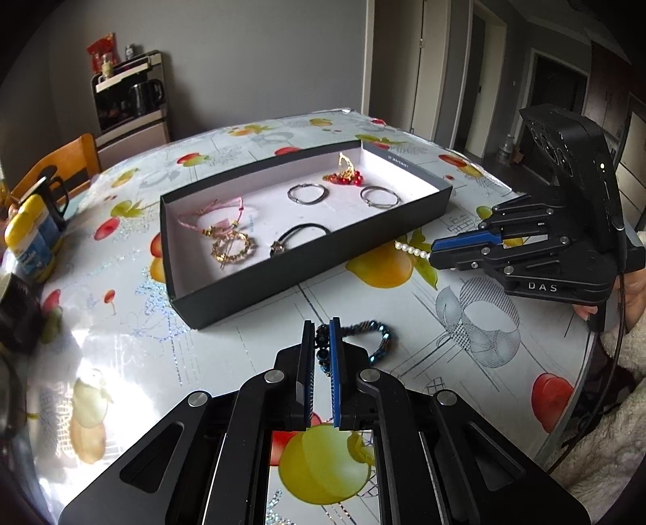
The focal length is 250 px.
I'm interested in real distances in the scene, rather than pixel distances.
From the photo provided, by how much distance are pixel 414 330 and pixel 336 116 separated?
2.091 ft

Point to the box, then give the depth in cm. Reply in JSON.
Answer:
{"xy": [307, 259], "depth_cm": 18.3}

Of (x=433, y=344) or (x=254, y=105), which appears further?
(x=254, y=105)

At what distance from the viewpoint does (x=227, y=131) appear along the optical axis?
525mm

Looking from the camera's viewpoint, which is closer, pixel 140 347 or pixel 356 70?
pixel 140 347

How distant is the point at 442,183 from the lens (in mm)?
254

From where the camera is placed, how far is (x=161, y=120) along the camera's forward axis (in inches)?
29.45

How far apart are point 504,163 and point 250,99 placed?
3.347 m

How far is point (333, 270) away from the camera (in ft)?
0.693

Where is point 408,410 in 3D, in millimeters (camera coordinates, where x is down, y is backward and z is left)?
(42, -61, -25)

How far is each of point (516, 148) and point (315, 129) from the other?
3.770 m

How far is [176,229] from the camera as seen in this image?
0.793 feet

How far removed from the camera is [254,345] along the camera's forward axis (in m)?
0.164

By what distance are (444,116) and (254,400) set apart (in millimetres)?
2656

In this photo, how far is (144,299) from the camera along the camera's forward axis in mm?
186

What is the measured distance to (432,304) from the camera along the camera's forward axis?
7.39 inches

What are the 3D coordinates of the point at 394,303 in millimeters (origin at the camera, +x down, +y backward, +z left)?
(28, -189, -56)

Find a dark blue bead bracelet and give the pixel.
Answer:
(380, 335)

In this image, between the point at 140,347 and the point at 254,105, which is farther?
the point at 254,105
